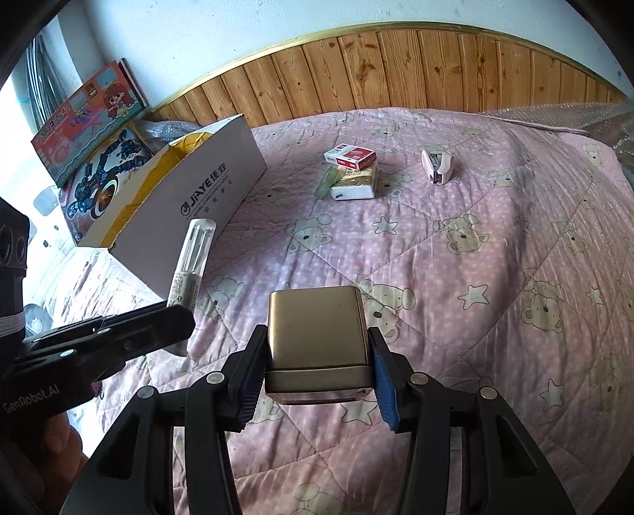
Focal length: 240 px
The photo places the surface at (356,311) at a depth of 0.110 m.
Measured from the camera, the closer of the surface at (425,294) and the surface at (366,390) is the surface at (366,390).
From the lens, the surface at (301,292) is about 0.119 m away.
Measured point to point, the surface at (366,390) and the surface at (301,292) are 0.055 m apart.
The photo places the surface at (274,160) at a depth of 0.438 m.
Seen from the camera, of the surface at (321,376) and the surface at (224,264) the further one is the surface at (224,264).
